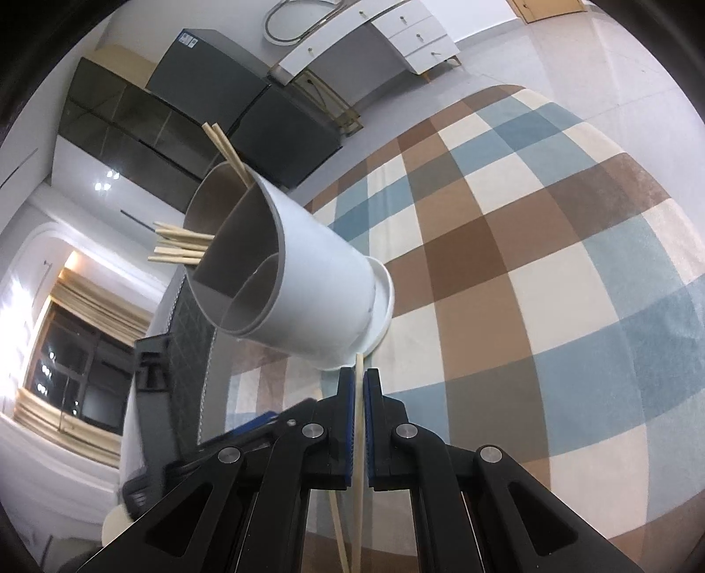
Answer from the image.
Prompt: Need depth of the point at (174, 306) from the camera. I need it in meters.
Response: 0.751 meters

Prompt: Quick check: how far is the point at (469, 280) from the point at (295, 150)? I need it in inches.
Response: 67.9 inches

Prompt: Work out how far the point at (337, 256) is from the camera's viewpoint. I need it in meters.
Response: 0.189 meters

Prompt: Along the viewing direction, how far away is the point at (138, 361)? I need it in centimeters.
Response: 12.3 centimeters

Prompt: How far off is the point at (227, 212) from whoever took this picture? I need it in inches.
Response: 7.9 inches

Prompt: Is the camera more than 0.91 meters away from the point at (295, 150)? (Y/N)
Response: Y

